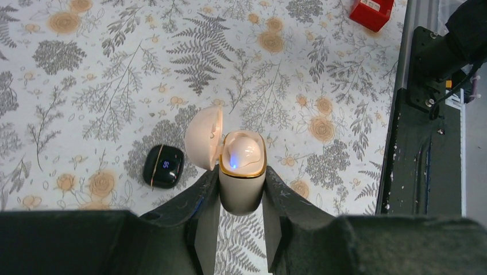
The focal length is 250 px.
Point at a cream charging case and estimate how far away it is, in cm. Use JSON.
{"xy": [240, 179], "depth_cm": 10.8}
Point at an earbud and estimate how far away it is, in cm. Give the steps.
Pixel: (244, 150)
Edge pixels: (230, 155), (258, 146)
Span in pixels = √((258 − 230)² + (155 − 146)²) = 29 px
Real span ≈ 1.4 cm
Depth = focal length × real span / span in pixels = 250 × 1.4 / 29 = 12.1 cm
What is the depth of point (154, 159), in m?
0.29
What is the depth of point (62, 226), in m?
0.03
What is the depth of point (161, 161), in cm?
29.2
